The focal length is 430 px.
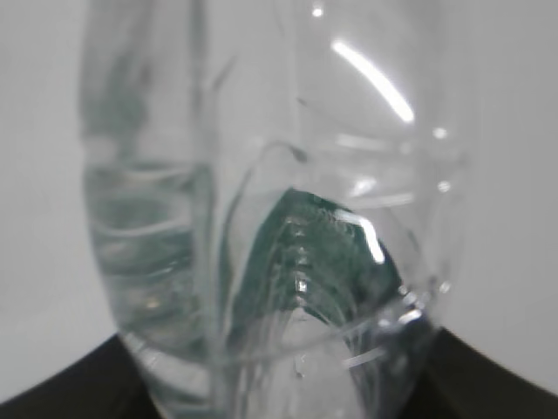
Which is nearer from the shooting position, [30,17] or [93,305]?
[30,17]

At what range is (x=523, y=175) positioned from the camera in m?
0.333

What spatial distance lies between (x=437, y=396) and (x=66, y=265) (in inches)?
11.72

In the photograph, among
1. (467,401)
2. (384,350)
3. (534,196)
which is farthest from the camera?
(534,196)

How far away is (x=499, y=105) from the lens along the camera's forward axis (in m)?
0.339

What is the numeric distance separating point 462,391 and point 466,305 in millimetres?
303

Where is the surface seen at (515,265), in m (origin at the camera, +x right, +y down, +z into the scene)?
(0.180, 0.055, 0.332)

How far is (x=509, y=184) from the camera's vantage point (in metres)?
0.335

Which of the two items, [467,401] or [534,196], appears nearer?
[467,401]

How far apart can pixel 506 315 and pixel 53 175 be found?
345 mm

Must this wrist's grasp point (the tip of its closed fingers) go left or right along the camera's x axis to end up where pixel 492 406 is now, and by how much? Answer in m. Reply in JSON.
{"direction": "right", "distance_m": 0.030}

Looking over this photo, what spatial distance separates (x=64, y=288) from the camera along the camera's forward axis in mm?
302

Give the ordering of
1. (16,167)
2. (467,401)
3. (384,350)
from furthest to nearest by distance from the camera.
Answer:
(16,167)
(384,350)
(467,401)

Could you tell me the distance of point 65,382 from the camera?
0.068 m

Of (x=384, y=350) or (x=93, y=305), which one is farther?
(x=93, y=305)

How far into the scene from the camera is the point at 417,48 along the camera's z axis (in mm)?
349

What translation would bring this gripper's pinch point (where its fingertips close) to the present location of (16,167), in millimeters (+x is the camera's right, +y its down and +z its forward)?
(-153, -41, 130)

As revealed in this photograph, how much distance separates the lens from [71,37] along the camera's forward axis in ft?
0.993

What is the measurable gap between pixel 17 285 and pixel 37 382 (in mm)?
69

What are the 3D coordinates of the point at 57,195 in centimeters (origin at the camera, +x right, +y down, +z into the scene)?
(-15.1, 0.2, 29.2)

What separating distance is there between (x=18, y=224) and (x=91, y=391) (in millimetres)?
229

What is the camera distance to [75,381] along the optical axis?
2.68 inches

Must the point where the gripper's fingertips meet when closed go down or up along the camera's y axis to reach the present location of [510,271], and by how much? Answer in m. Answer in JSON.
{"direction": "down", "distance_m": 0.035}

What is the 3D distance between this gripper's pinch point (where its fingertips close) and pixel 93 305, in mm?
274

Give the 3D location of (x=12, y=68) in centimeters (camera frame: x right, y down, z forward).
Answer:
(-15.3, -7.1, 24.5)

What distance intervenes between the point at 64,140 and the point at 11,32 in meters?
0.076

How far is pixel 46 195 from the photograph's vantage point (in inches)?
11.01
